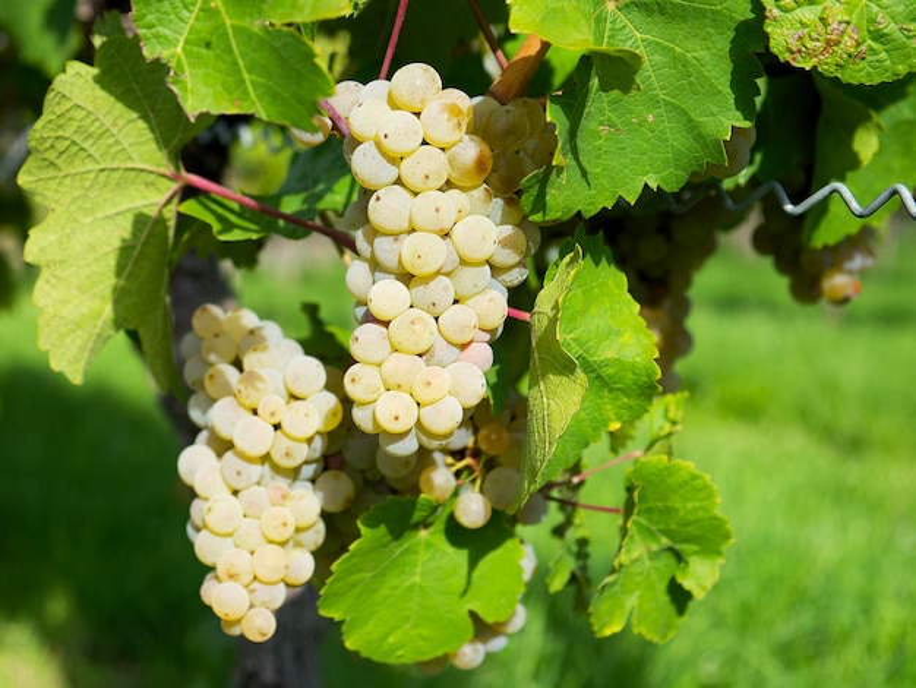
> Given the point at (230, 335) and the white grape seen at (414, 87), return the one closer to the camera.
white grape seen at (414, 87)
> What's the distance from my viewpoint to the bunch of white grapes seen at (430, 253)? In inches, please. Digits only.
19.7
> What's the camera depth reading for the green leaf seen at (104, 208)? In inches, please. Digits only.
23.5
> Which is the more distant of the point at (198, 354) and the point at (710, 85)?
point at (198, 354)
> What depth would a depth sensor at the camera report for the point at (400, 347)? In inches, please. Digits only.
20.0
